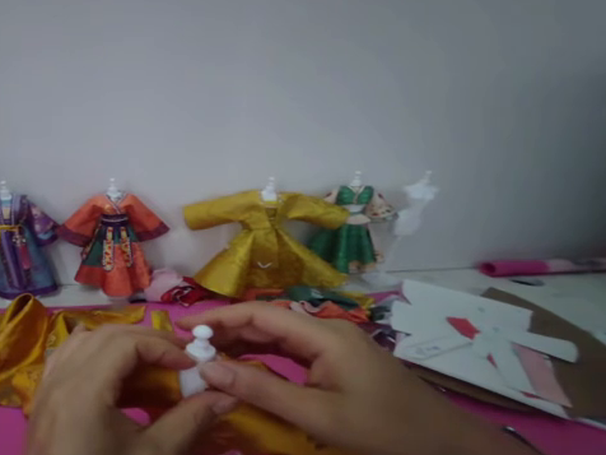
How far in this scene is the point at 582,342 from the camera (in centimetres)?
73.3

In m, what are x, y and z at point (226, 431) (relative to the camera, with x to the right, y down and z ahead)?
(-0.034, 0.136, 0.198)

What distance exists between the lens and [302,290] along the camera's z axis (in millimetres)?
646

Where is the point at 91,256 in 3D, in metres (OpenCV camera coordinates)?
(-0.331, 0.062, 0.598)

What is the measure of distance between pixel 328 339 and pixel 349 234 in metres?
0.564

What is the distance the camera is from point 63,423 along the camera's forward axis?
128 millimetres

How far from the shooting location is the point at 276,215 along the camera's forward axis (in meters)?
0.650

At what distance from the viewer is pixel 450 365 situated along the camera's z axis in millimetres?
581

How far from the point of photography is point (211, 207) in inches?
25.03

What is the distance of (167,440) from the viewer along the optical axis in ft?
0.518

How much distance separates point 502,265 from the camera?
38.59 inches

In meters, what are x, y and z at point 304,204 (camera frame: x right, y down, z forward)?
(0.000, -0.047, 0.692)

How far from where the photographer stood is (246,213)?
63.7cm
